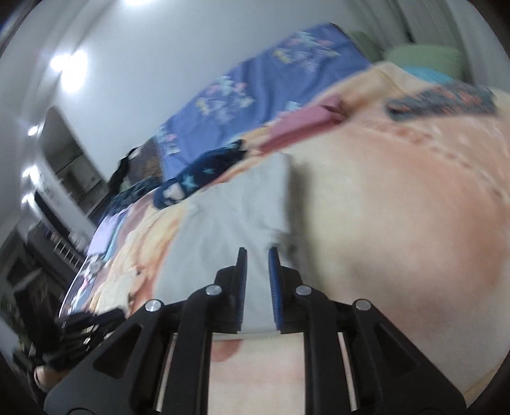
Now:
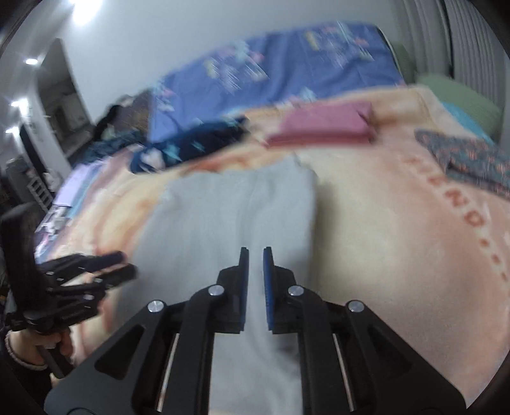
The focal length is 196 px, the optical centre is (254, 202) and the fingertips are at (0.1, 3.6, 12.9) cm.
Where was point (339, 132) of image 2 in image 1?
[310, 125]
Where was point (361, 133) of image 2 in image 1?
[326, 120]
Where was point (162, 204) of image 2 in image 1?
[188, 215]
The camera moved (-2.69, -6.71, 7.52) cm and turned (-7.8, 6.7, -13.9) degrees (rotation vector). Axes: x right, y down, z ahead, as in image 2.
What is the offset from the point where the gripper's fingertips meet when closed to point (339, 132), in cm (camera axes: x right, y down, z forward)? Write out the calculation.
In image 1: (310, 125)
Lens distortion: too large to triangulate
Depth by eye ≈ 28.3 cm
Right of the camera ≈ 13.9 cm
Down from the camera ≈ -11.3 cm
Offset = (right, down, depth) − fingertips = (13.9, -11.3, 28.3) − (0.1, 3.6, 12.9) = (13.8, -14.9, 15.4) cm
Between the fingers? no
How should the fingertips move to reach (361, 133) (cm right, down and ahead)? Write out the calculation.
In image 1: (326, 120)
Lens distortion: too large to triangulate
Depth by eye ≈ 26.5 cm
Right of the camera ≈ 17.2 cm
Down from the camera ≈ -11.0 cm
Offset = (right, down, depth) − fingertips = (17.2, -11.0, 26.5) − (0.1, 3.6, 12.9) = (17.1, -14.6, 13.6) cm
Between the fingers? no
